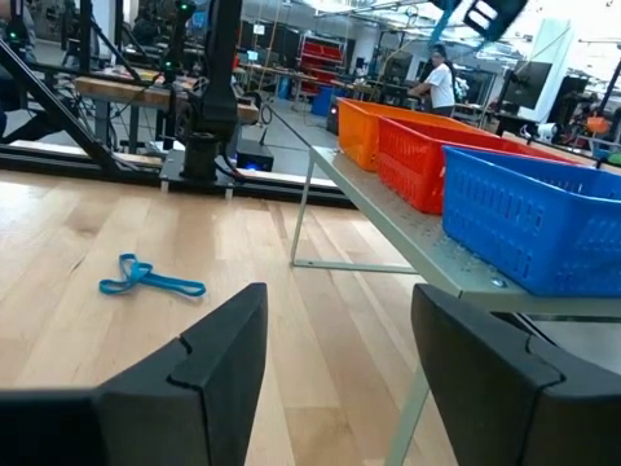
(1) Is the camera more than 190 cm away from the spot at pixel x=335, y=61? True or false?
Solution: True.
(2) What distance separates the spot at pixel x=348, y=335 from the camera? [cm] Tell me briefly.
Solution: 42.9 cm from the camera.
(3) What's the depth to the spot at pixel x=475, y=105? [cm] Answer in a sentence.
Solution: It's 412.7 cm away.
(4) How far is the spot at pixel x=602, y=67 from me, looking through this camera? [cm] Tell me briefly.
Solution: Around 359.6 cm.
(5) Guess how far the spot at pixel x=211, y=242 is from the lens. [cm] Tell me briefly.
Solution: Close to 56.0 cm.
